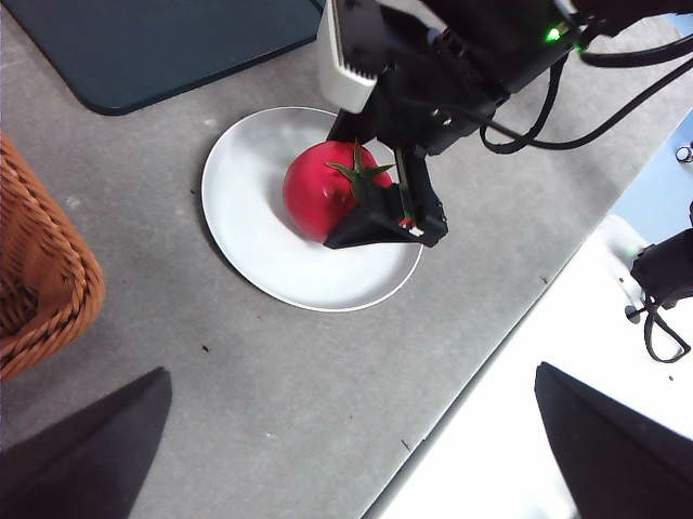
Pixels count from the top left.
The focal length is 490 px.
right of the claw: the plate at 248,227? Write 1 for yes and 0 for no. 0
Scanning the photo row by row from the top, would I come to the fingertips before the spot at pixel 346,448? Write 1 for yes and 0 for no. 1
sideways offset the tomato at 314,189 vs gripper 3.0 cm to the left
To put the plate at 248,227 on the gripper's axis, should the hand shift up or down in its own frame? down
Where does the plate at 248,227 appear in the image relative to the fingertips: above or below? above
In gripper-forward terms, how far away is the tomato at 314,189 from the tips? 24.5 cm
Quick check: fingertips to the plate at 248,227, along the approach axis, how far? 26.1 cm
